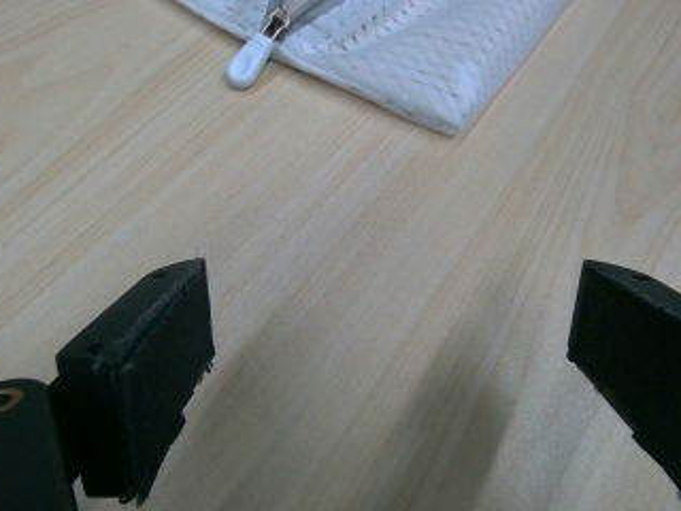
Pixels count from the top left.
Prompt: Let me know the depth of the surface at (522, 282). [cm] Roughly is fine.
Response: 13 centimetres

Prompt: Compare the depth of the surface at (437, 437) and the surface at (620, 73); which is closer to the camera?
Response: the surface at (437, 437)

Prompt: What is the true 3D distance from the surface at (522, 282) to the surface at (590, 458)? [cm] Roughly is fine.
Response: 5 centimetres

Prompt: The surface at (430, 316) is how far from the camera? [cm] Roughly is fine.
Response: 12 centimetres

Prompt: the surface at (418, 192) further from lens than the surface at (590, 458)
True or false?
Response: true

